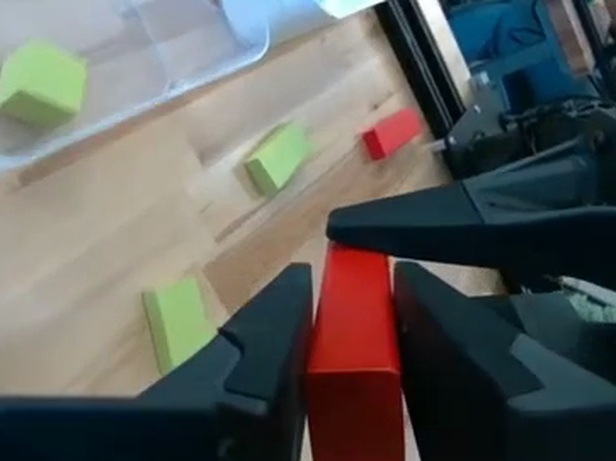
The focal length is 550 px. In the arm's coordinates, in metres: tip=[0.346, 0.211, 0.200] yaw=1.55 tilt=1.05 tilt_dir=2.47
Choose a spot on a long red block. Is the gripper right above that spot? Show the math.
Long red block: pixel (353, 369)
Going straight down, the gripper lands at: (359, 291)
Error right in the image ≈ -0.021 m
Error up in the image ≈ -0.018 m
Image right, in the arm's axes = (cos(yaw), sin(yaw)) = (cos(1.55), sin(1.55)) = (0.021, 1.000)
Image up, in the arm's axes = (-sin(yaw), cos(yaw)) = (-1.000, 0.021)
Move = error right × image right + error up × image up = -0.021 × (0.021, 1.000) + (-0.018) × (-1.000, 0.021) = (0.018, -0.021) m
Goal = tip + move = (0.346, 0.211) + (0.018, -0.021) = (0.364, 0.190) m
Length of the move = √(0.018² + (-0.021)²) = 0.028 m
Lined up (within 0.02 m)? 0.028 ≥ 0.02, so no
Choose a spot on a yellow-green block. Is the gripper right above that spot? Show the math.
Yellow-green block: pixel (39, 79)
Going straight down, the gripper lands at: (359, 291)
Error right in the image ≈ -0.016 m
Error up in the image ≈ 0.130 m
Image right, in the arm's axes = (cos(yaw), sin(yaw)) = (cos(1.55), sin(1.55)) = (0.021, 1.000)
Image up, in the arm's axes = (-sin(yaw), cos(yaw)) = (-1.000, 0.021)
Move = error right × image right + error up × image up = -0.016 × (0.021, 1.000) + 0.130 × (-1.000, 0.021) = (-0.130, -0.013) m
Goal = tip + move = (0.346, 0.211) + (-0.130, -0.013) = (0.216, 0.198) m
Length of the move = √((-0.130)² + (-0.013)²) = 0.131 m
Lined up (within 0.02 m)? 0.131 ≥ 0.02, so no
